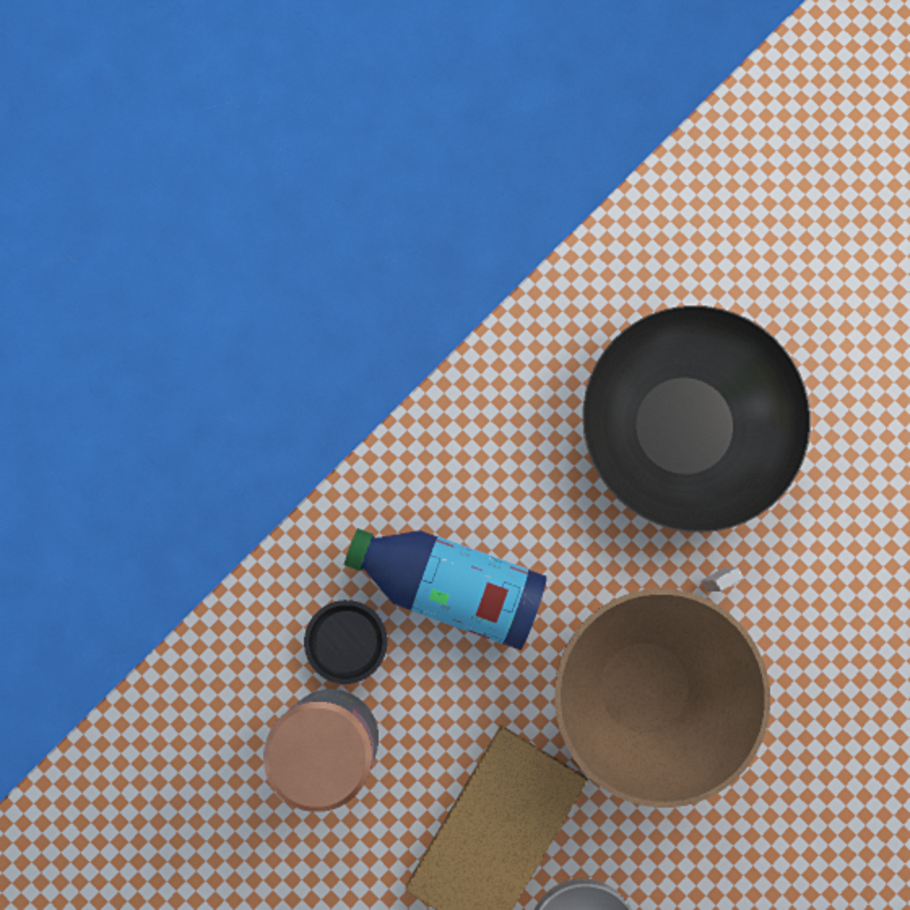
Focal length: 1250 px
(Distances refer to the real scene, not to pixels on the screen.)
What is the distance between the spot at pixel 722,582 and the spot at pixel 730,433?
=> 13cm
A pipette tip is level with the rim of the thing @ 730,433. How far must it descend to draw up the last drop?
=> 5cm
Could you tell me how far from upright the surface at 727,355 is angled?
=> 52°
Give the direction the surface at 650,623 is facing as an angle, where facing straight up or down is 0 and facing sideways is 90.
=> 55°
